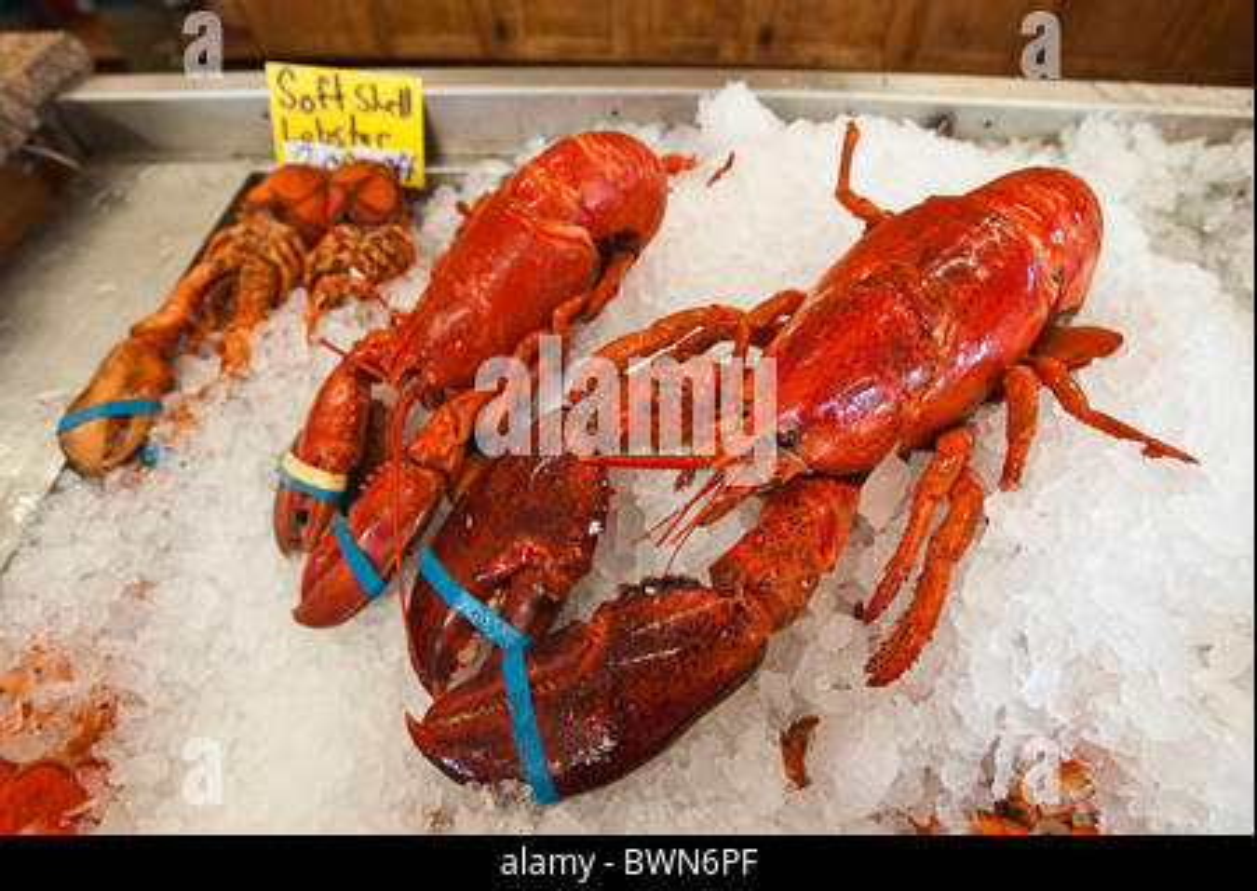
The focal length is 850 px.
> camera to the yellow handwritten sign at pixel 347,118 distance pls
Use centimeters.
59.6 centimetres.
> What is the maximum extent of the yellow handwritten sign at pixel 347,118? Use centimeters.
11.0 centimetres.
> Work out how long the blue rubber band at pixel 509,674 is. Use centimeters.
11.8 centimetres.
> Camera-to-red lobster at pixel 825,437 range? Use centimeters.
37.7 centimetres.
